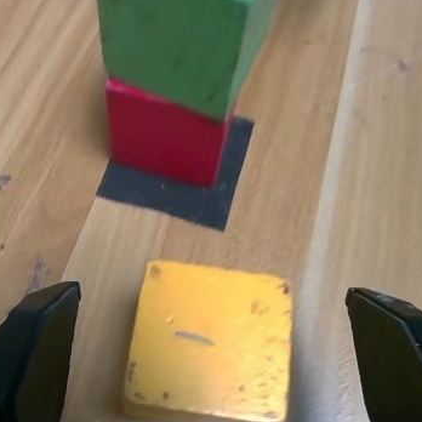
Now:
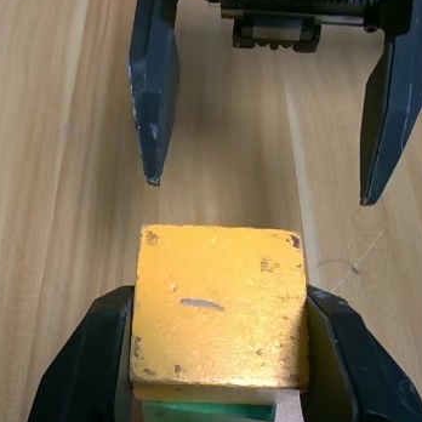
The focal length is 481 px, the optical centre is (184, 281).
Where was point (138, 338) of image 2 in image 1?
moved
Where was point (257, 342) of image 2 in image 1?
moved
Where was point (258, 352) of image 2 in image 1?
moved
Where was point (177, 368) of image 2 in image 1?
moved
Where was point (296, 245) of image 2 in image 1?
moved
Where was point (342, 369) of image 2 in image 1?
on the gripper
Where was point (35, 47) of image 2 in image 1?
out of view
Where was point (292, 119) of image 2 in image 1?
out of view
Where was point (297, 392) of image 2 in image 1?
on the gripper
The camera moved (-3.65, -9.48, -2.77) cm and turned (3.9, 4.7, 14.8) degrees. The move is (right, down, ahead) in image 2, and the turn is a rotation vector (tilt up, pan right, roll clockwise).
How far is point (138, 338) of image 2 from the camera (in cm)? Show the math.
In image 1: it moved, so can't triangulate
Depth by eye: about 10.4 cm
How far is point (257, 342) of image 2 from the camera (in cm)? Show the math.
In image 1: it moved, so can't triangulate
Depth by eye: about 10.5 cm
